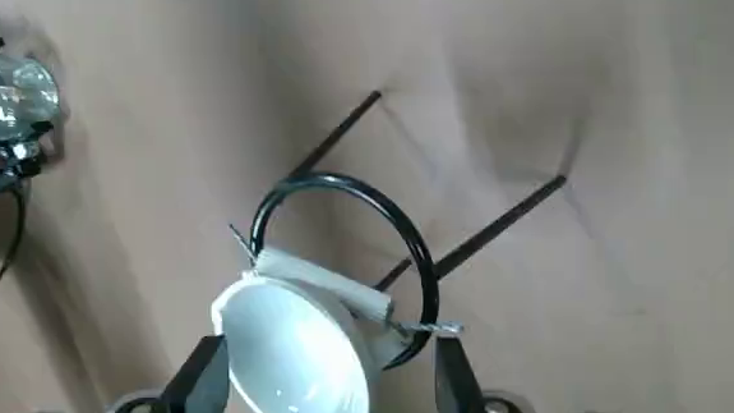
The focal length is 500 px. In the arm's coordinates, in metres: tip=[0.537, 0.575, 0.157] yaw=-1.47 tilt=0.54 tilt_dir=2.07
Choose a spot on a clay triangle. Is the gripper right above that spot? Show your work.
Clay triangle: pixel (323, 278)
Spot straight below the gripper: (350, 336)
Gap right in the picture ≈ -0.019 m
Gap up in the picture ≈ 0.010 m
Picture right, in the arm's axes = (cos(yaw), sin(yaw)) = (cos(-1.47), sin(-1.47)) = (0.101, -0.995)
Picture up, in the arm's axes = (-sin(yaw), cos(yaw)) = (0.995, 0.101)
Move = gap right * picture right + gap up * picture up = -0.019 * (0.101, -0.995) + 0.010 * (0.995, 0.101) = (0.008, 0.020) m
New position = tip + move = (0.537, 0.575) + (0.008, 0.020) = (0.545, 0.595) m
Length of the move = sqrt(0.008^2 + 0.020^2) = 0.022 m
Lined up (within 0.02 m)? 0.022 >= 0.02, so no
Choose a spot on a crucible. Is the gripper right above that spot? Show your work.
Crucible: pixel (294, 367)
Spot straight below the gripper: (350, 336)
Gap right in the picture ≈ -0.024 m
Gap up in the picture ≈ -0.022 m
Picture right, in the arm's axes = (cos(yaw), sin(yaw)) = (cos(-1.47), sin(-1.47)) = (0.101, -0.995)
Picture up, in the arm's axes = (-sin(yaw), cos(yaw)) = (0.995, 0.101)
Move = gap right * picture right + gap up * picture up = -0.024 * (0.101, -0.995) + (-0.022) * (0.995, 0.101) = (-0.024, 0.022) m
New position = tip + move = (0.537, 0.575) + (-0.024, 0.022) = (0.513, 0.597) m
Length of the move = sqrt((-0.024)^2 + 0.022^2) = 0.033 m
Lined up (within 0.02 m)? 0.033 >= 0.02, so no
